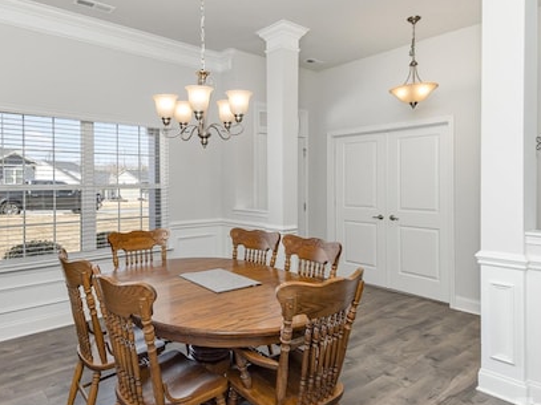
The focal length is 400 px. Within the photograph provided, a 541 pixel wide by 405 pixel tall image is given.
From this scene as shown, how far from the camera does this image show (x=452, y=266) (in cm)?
474

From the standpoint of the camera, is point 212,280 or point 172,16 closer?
point 212,280

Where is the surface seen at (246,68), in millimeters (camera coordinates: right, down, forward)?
(-312, -1671, 4896)

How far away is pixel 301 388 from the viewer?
1688mm

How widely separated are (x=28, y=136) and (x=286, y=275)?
2.70 meters

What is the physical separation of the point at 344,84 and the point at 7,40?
4.08m

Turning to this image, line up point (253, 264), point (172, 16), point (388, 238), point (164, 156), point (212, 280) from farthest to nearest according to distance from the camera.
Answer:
point (388, 238), point (164, 156), point (172, 16), point (253, 264), point (212, 280)

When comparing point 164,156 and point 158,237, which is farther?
point 164,156

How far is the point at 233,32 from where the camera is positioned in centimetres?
421

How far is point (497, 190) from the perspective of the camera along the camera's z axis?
2.77 meters

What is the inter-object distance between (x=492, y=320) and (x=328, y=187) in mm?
3285

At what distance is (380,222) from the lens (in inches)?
213

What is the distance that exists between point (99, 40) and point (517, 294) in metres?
4.13

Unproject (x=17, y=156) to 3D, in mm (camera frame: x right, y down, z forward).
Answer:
(-2313, -426, 3399)

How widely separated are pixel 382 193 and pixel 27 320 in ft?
14.1

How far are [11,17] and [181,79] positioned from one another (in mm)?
1818

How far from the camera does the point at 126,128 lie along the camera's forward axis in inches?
164

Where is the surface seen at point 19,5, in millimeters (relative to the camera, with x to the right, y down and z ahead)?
(-2238, -1755, 3277)

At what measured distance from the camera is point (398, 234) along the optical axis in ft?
17.2

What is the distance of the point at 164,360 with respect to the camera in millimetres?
2072

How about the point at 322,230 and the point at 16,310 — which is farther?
the point at 322,230

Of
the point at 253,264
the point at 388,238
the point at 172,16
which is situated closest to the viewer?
the point at 253,264

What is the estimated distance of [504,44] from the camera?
2697 mm
